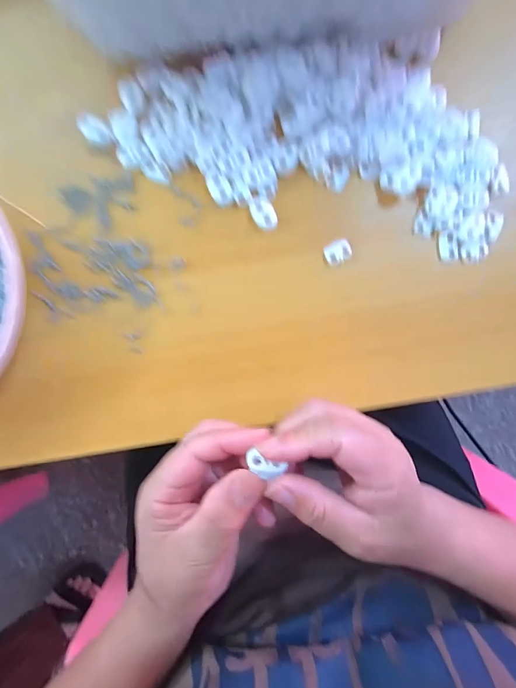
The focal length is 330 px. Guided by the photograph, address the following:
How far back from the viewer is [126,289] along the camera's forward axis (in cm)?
24.3

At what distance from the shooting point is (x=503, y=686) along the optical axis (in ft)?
0.551

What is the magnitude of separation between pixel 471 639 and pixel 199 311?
255mm

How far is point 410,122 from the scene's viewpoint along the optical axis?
229 mm

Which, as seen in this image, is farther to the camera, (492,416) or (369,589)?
(492,416)

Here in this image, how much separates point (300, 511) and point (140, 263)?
7.49 inches

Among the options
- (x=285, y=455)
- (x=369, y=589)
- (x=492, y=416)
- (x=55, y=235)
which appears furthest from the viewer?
(x=492, y=416)

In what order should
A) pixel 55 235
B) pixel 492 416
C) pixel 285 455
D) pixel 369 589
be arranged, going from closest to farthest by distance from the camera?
pixel 285 455 < pixel 369 589 < pixel 55 235 < pixel 492 416

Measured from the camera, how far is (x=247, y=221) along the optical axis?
0.238 meters

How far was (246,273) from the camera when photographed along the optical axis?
23.8 cm

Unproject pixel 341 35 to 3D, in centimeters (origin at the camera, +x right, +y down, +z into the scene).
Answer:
(5.7, -21.2, 23.0)

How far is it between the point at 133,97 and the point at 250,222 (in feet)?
0.391

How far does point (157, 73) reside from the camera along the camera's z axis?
23.1cm

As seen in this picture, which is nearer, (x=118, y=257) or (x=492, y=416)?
(x=118, y=257)

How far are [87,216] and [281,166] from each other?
145mm

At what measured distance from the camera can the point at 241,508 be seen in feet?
0.546

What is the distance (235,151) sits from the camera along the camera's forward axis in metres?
0.232

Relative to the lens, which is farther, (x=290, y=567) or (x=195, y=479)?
(x=290, y=567)

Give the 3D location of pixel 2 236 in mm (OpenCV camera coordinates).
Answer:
(-162, -68, 211)

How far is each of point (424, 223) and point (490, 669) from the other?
26.4 centimetres

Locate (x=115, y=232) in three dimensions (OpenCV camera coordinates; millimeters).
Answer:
(-103, -81, 242)

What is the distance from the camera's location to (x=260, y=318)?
9.49 inches

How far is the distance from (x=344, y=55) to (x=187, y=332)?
22.0 centimetres
